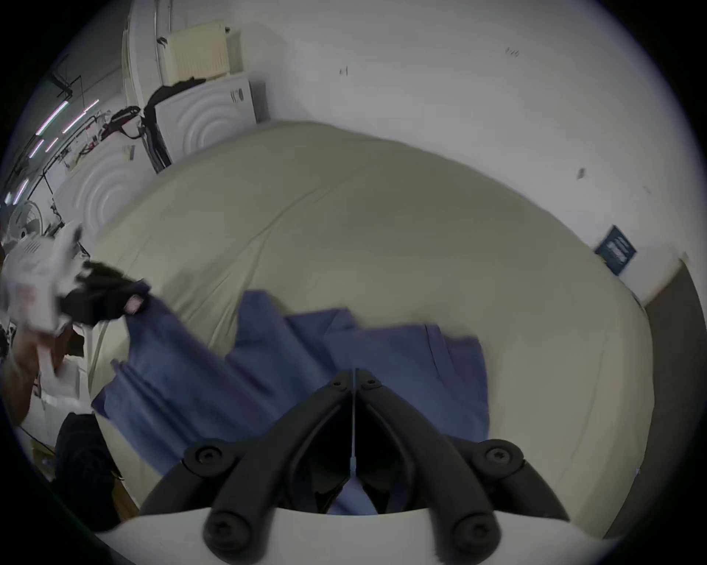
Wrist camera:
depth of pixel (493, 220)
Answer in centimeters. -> 38.0 centimeters.
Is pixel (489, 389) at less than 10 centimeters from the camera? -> No.
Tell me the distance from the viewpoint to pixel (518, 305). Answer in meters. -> 0.260 meters.
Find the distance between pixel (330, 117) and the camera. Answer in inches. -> 31.4 inches.
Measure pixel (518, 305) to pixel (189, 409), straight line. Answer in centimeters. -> 47.4 centimeters.
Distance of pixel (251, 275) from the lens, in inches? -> 11.1 inches.
